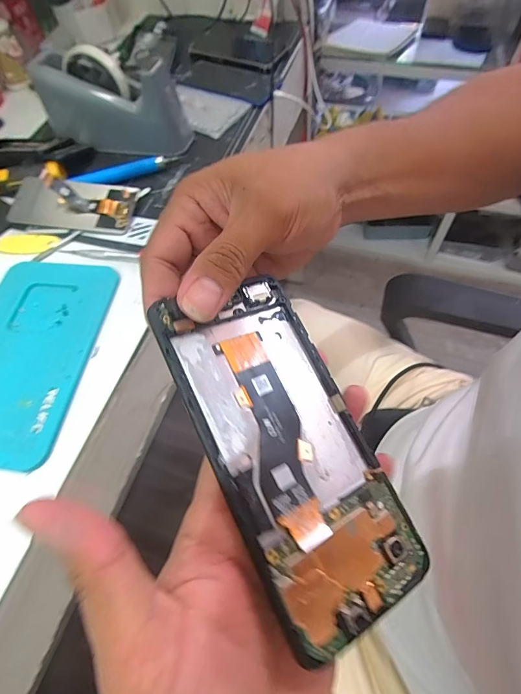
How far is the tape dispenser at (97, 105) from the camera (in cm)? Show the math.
Edges: (35, 92), (184, 113)
True span parallel to the image plane ≈ 20.0 cm
Span in pixels = sqrt((184 - 35)^2 + (113 - 92)^2) = 150 px
Focal length ≈ 380 px
Depth = focal length * true span / span in pixels = 380 * 20.0 / 150 = 50.7 cm
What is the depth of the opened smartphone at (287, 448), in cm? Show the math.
Edges: (168, 299), (330, 664)
True span parallel to the image plane ≈ 17.9 cm
Span in pixels = sqrt((330 - 168)^2 + (664 - 299)^2) = 399 px
Depth = focal length * true span / span in pixels = 380 * 17.9 / 399 = 17.0 cm
